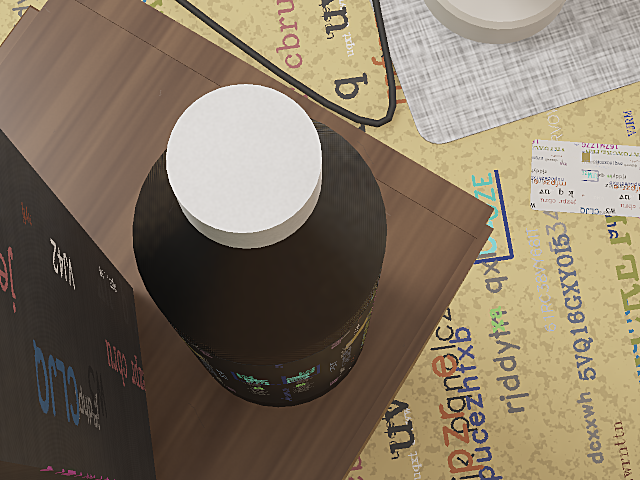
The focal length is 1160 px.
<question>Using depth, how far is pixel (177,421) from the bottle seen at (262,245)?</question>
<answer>17.9 centimeters or so.</answer>
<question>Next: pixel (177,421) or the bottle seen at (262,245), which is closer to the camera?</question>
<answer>It's the bottle seen at (262,245).</answer>
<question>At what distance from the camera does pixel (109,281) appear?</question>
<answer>Approximately 35.6 centimeters.</answer>
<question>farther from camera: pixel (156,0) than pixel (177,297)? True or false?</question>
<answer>True</answer>
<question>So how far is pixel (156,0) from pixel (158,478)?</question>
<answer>About 56.5 centimeters apart.</answer>
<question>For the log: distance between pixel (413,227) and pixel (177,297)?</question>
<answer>It's about 16.2 centimeters.</answer>
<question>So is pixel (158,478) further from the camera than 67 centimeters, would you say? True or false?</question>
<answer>False</answer>
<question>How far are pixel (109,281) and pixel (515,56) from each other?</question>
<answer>roughly 57.8 centimeters</answer>
